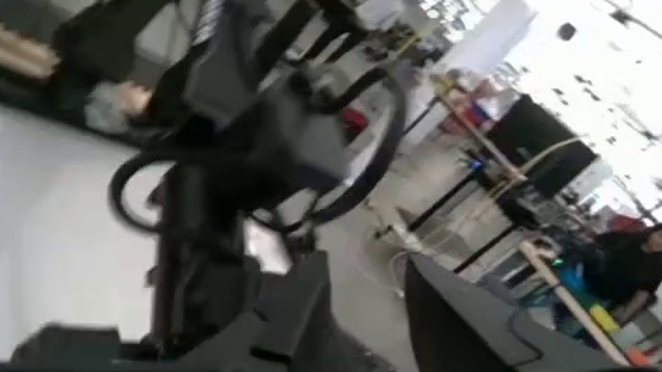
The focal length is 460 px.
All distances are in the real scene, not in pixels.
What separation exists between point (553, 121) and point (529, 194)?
535 mm

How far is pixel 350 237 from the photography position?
10.642ft

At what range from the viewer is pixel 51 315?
0.407 meters

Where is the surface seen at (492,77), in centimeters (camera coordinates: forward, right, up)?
(472.1, 166.5, 111.4)

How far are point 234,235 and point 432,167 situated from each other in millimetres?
4432

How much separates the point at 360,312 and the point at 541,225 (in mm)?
1469

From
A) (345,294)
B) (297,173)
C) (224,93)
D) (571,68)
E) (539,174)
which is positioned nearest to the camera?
(297,173)

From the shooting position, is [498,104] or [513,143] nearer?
[513,143]

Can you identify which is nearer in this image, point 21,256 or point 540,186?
point 21,256

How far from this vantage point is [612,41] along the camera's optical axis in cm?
434.1

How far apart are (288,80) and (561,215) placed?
3316 mm

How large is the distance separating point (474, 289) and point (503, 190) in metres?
3.340

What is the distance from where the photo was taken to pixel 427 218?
3.918 meters

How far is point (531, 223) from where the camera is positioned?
125.34 inches

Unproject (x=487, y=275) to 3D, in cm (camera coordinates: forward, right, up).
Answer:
(316.4, 108.4, -62.6)

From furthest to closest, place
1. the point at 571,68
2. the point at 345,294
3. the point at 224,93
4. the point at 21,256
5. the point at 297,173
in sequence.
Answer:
1. the point at 571,68
2. the point at 345,294
3. the point at 21,256
4. the point at 224,93
5. the point at 297,173

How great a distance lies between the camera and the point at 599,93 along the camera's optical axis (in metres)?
4.433

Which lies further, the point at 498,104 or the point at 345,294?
the point at 498,104

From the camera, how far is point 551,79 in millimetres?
4646

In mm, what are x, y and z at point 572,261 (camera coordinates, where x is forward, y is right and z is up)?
(2825, 1503, -473)

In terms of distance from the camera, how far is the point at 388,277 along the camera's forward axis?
3229 mm

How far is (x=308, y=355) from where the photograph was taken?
75 millimetres

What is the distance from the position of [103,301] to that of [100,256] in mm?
59
